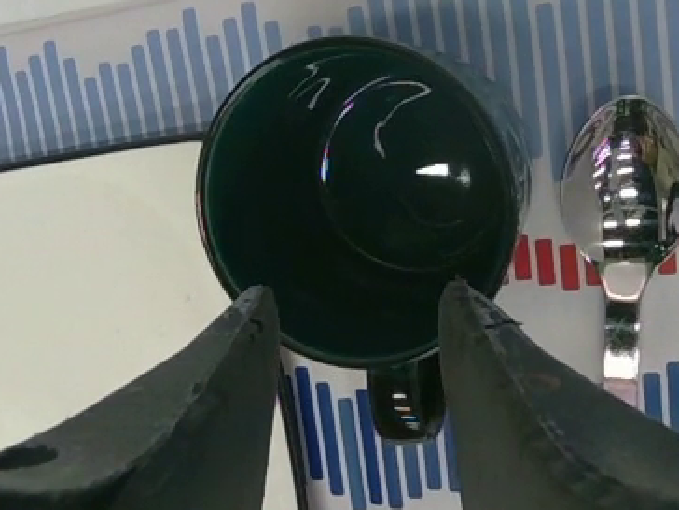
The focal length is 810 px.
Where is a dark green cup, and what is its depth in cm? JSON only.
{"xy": [364, 170], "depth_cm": 29.1}
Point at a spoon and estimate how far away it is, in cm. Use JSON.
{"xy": [627, 189], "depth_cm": 24.8}
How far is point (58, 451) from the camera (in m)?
0.074
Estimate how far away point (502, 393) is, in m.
0.094
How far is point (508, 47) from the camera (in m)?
0.277
